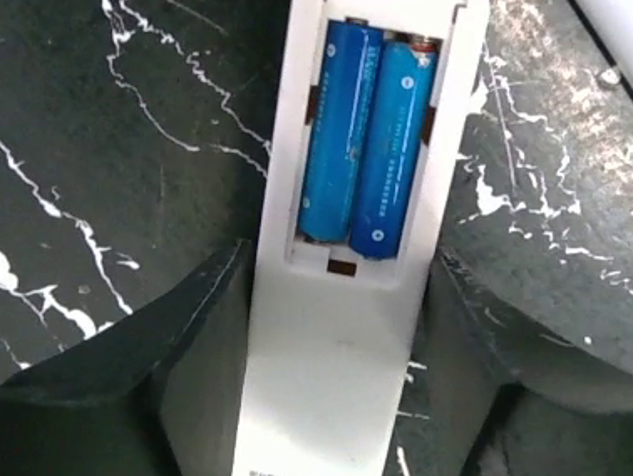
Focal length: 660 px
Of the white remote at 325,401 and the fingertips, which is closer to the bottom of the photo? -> the white remote at 325,401
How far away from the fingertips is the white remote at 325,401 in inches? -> 1.2
